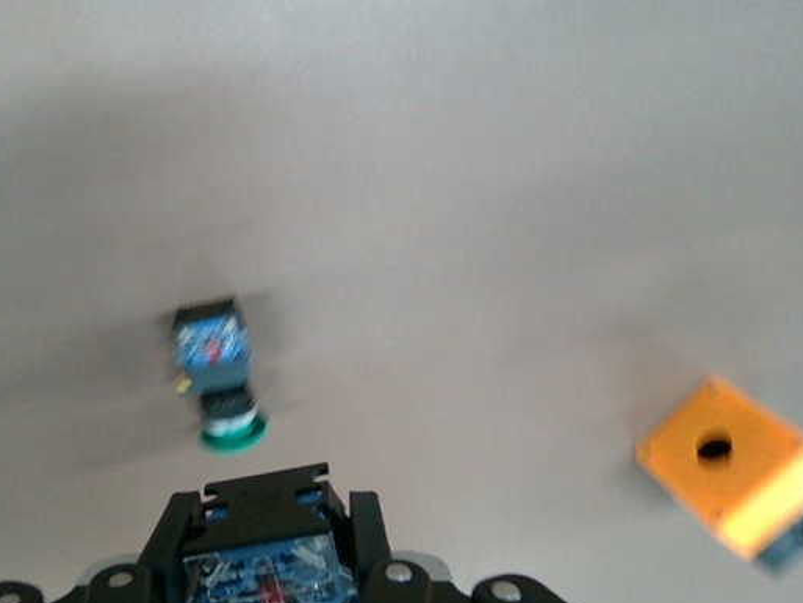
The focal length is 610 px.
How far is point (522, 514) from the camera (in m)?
0.42
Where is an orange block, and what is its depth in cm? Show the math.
Position in the image: (728, 459)
Opposite edges: (692, 509), (778, 418)
Size in the image = sqrt((778 - 692)^2 + (509 - 418)^2) = 125 px
True size: about 7.2 cm
Depth = focal length * true size / size in the image = 610 * 7.2 / 125 = 35.1 cm
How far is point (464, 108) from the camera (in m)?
0.31
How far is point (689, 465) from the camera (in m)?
0.38
